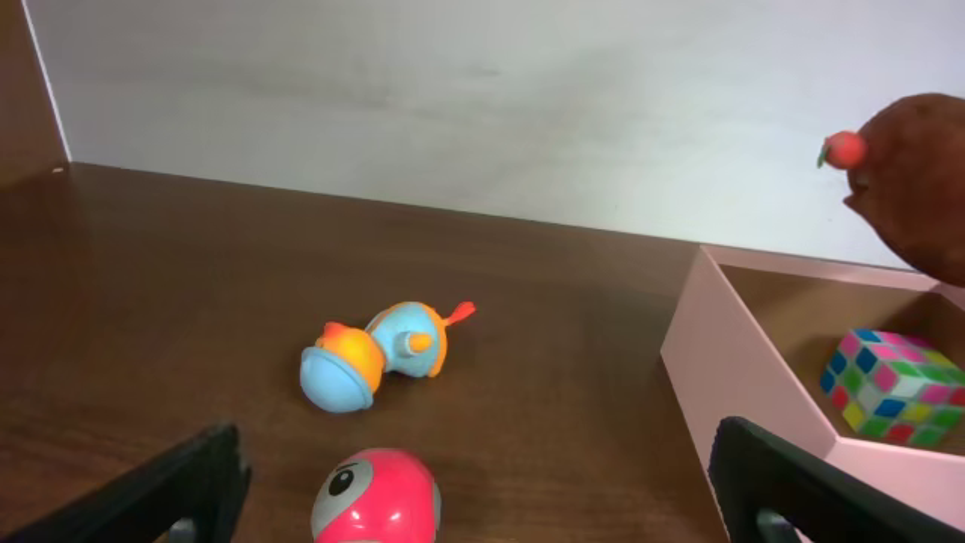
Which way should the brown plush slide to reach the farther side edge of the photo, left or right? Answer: Left.
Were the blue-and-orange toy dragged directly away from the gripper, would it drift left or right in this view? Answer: Left.
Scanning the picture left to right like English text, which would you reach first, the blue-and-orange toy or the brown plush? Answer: The blue-and-orange toy.
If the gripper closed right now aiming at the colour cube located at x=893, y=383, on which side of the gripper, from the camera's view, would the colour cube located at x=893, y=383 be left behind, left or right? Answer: Right.
